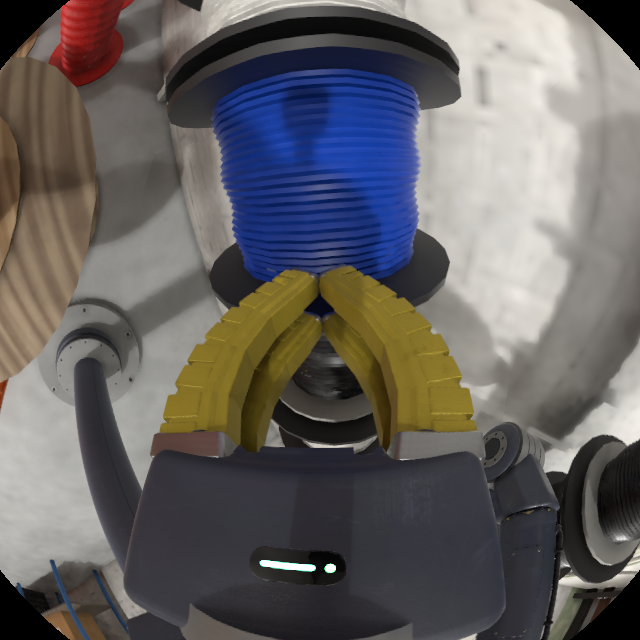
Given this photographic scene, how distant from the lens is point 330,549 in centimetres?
3.3

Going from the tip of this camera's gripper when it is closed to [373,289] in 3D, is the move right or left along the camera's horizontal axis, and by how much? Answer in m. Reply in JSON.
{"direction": "right", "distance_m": 0.024}

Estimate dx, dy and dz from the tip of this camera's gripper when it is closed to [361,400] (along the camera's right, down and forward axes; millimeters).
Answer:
(53, 115, 154)

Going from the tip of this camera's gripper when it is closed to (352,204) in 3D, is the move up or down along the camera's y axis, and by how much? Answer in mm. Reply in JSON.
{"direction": "up", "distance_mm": 63}

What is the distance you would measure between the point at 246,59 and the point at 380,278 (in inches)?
6.71

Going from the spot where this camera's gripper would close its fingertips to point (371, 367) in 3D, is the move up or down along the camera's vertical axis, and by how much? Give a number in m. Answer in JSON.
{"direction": "down", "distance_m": 0.034}

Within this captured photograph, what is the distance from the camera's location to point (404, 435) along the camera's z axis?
5.4 centimetres

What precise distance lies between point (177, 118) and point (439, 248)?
0.270 m

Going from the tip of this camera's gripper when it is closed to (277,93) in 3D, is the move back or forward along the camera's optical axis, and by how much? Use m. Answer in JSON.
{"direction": "back", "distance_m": 0.051}

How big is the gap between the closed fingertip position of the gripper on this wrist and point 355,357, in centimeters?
4.3

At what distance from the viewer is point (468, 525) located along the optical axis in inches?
1.23

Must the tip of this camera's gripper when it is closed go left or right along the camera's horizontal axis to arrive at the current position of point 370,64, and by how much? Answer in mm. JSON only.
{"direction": "right", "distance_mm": 26}

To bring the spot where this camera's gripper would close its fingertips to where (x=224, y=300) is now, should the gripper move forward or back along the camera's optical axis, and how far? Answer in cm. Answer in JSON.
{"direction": "forward", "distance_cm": 3.4}

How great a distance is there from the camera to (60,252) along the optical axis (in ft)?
0.919

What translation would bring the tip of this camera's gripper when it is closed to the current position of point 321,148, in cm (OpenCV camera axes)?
(0.0, -8.8, -2.8)

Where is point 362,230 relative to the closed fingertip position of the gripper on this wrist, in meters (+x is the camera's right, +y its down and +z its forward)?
(0.028, -0.048, 0.008)

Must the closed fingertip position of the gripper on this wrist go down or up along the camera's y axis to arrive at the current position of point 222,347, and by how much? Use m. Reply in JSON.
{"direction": "down", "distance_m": 0.022}

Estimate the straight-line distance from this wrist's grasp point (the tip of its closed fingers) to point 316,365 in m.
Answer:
0.137

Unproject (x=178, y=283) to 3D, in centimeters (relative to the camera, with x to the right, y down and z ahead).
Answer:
(-68.9, -17.8, 104.6)

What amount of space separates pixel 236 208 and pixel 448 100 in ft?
0.677
